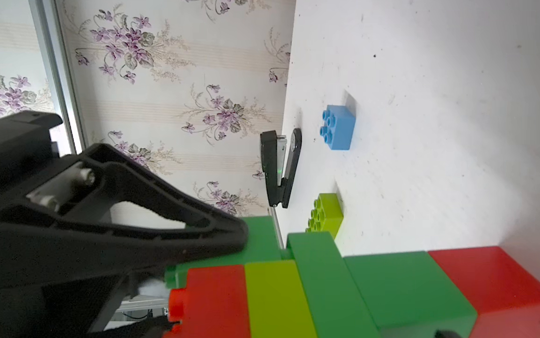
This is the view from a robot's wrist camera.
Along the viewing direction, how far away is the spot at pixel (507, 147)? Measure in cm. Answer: Approximately 12.3 cm.
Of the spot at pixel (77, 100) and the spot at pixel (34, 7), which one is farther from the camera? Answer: The spot at pixel (77, 100) is more distant.
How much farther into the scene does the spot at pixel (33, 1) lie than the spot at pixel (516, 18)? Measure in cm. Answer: Around 40.5 cm deeper.
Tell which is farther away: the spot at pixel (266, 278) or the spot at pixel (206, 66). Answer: The spot at pixel (206, 66), it's more distant.
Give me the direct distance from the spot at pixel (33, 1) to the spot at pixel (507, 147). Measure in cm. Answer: 65.5 cm or so.
